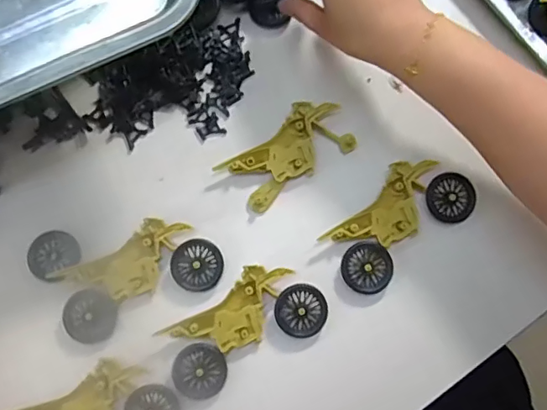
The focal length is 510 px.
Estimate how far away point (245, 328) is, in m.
0.362
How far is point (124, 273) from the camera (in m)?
0.365
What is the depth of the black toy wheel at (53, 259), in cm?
38.7
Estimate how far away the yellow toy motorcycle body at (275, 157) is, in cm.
40.3
